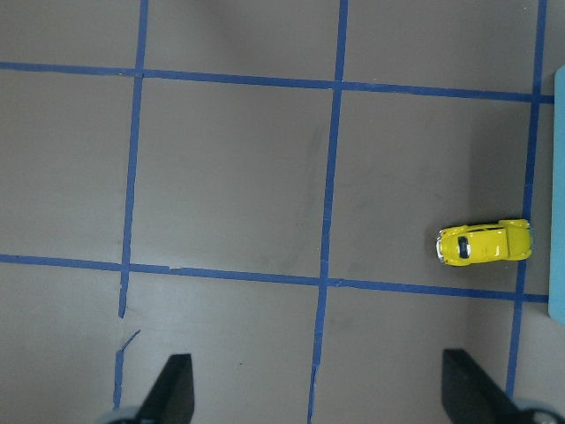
Straight-line range from the fingertips to the yellow beetle car located at x=465, y=245: 35.9 centimetres.
